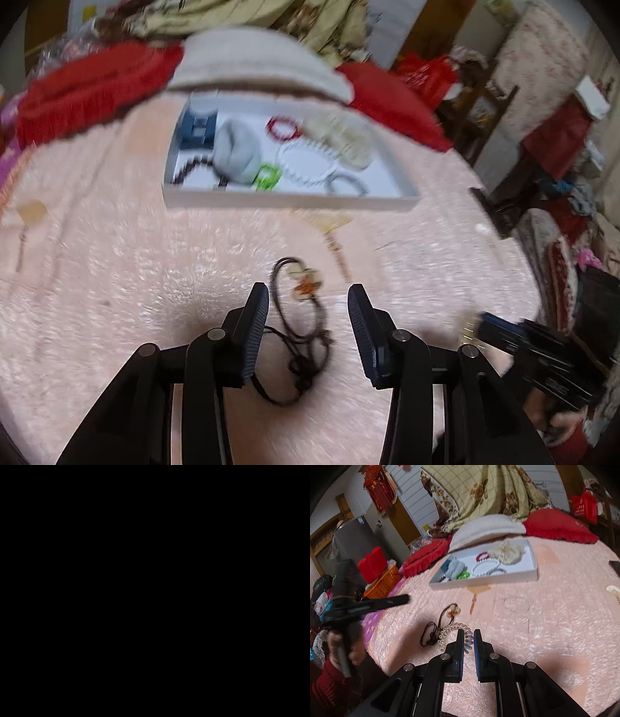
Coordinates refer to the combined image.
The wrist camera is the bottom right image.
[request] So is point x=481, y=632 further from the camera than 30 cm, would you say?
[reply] No.
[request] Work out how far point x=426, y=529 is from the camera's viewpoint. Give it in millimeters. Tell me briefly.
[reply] The distance from the camera to point x=426, y=529 is 1185 mm.
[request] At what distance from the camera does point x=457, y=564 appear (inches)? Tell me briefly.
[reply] The estimated depth of point x=457, y=564 from the camera is 15.1 in.
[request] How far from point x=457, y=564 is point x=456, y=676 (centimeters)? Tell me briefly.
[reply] Straight-line distance, point x=456, y=676 to point x=457, y=564: 36.4 cm.
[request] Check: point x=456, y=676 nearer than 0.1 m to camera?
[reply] Yes.
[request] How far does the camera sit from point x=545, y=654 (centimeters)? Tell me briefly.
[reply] From the lens, point x=545, y=654 is about 14.2 cm away.
